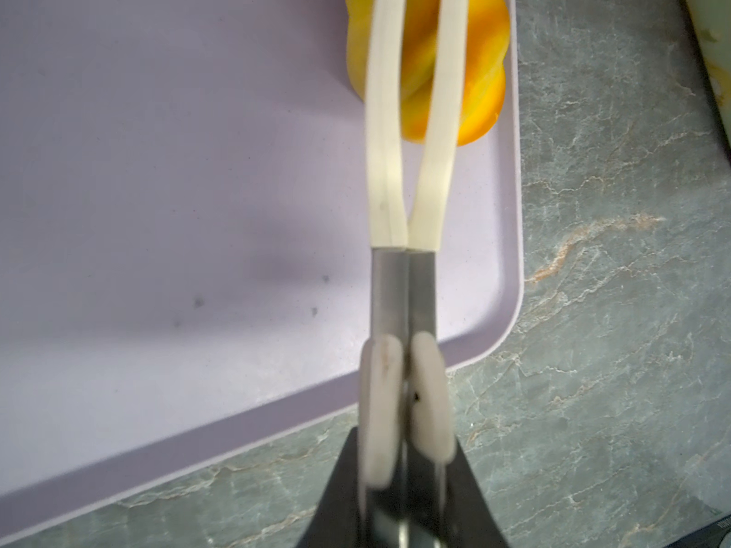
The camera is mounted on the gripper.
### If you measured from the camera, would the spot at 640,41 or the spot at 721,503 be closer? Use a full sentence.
Between the spot at 640,41 and the spot at 721,503, the lens is nearest to the spot at 640,41.

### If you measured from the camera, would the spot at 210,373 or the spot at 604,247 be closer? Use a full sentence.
Between the spot at 210,373 and the spot at 604,247, the lens is nearest to the spot at 210,373.

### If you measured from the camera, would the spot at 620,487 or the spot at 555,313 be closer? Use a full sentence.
Between the spot at 620,487 and the spot at 555,313, the lens is nearest to the spot at 555,313.

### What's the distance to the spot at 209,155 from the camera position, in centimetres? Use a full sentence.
From where the picture was taken, the spot at 209,155 is about 12.1 cm away.

